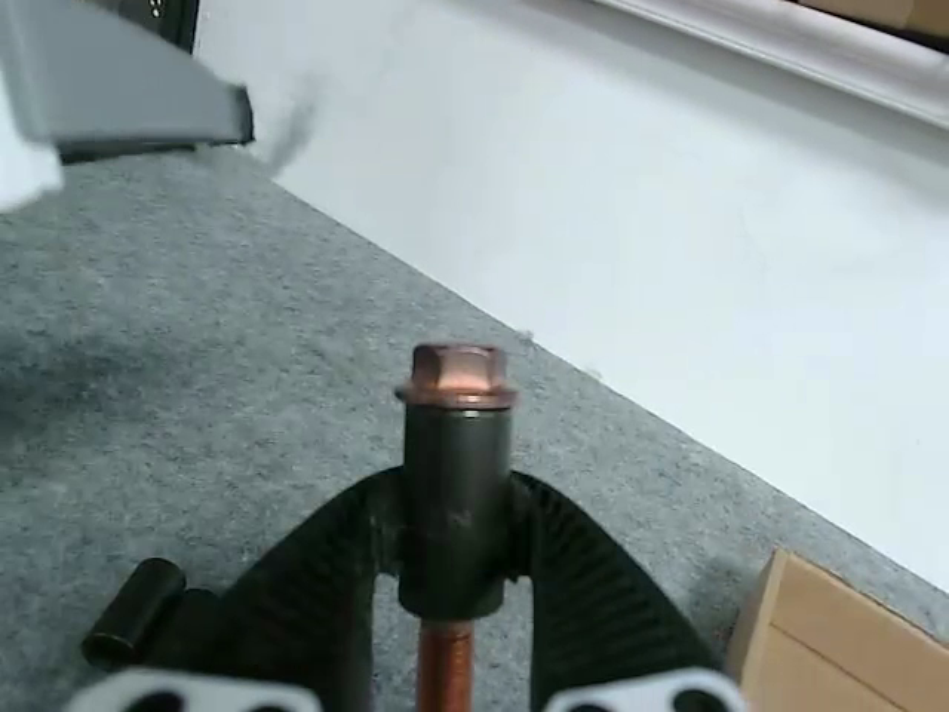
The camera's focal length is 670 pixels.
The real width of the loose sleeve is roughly 1.7 cm.
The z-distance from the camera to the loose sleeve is 21.5 cm.
